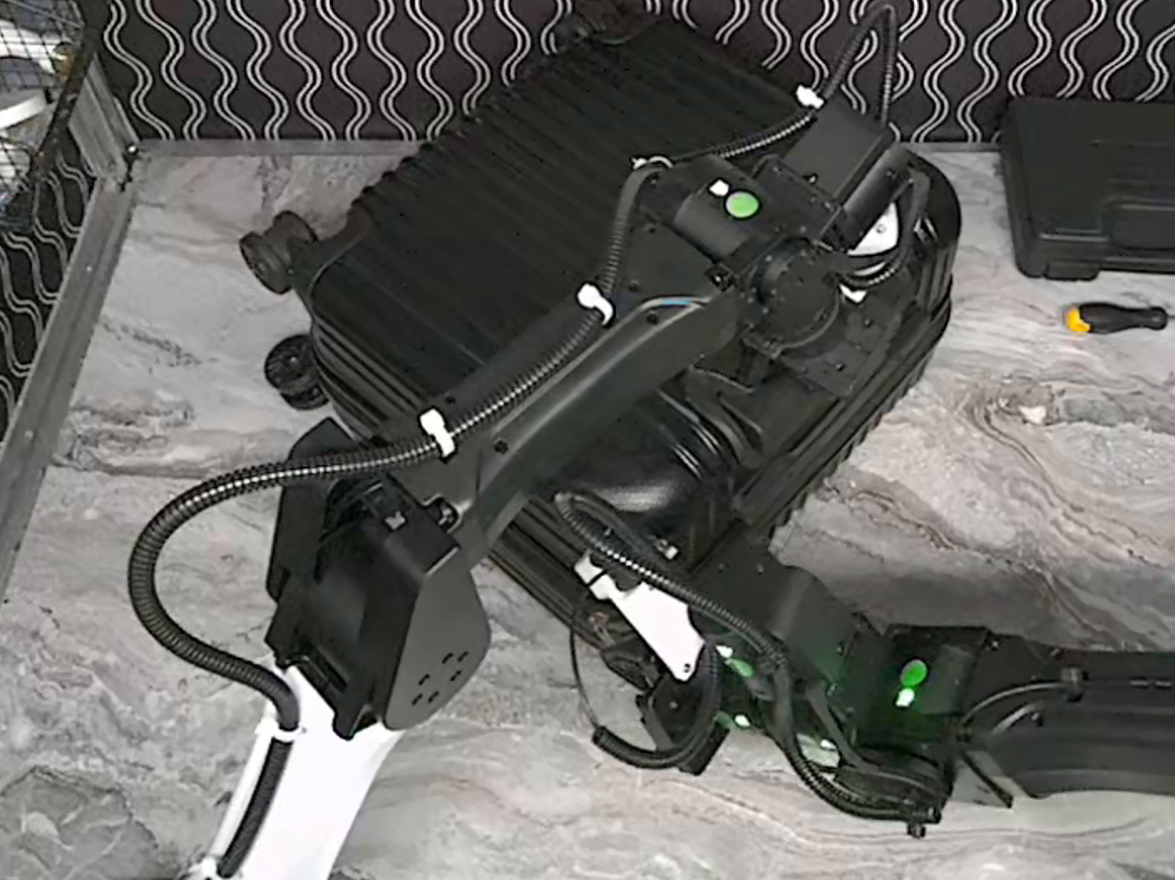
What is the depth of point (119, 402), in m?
1.046
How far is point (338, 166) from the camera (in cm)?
122.0
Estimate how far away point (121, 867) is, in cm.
81.7
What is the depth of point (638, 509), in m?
0.764
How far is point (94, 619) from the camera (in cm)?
92.5
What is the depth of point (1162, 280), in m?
1.120
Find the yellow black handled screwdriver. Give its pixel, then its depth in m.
(1085, 317), 1.077 m
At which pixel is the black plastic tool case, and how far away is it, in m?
(1170, 189), 1.126 m
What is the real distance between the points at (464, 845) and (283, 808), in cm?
27.0
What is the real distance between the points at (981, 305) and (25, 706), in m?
0.821
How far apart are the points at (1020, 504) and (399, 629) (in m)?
0.619
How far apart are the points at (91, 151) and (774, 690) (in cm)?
92.5
